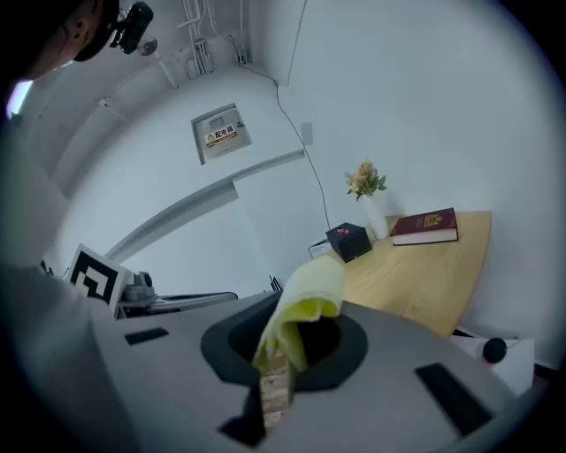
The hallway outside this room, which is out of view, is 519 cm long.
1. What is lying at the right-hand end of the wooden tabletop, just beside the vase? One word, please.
Book
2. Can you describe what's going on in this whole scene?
This is a tilted, fisheye view of a plain white room, with a grey surface in front and a light wooden tabletop behind it. A pale yellow-green cloth-like item hangs over a dark fitting in the foreground, while a vase of flowers, a dark box and a thick maroon volume sit on the wood. Pipes and a cable run along the walls, and a small panel with a sign is set into one of them.
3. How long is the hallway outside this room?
519 cm
4. Which has more distance from the camera: the surface at 374,165 or the surface at 356,215? Reply in plain English.
It's the surface at 356,215.
5. Which of the surface at 334,229 and the surface at 272,220 is at the greater distance from the camera? Reply in plain English.
The surface at 272,220 lies farther out.
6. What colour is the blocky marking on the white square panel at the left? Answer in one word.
Black
7. Give the depth of the surface at 352,119 relative to the camera. Roughly is fine. Reply in plain English.
That's 59 centimetres.
8. How far does the box at pixel 349,241 lie from the point of view of this shot? Roughly is fine. Reply in plain English.
About 47 centimetres.
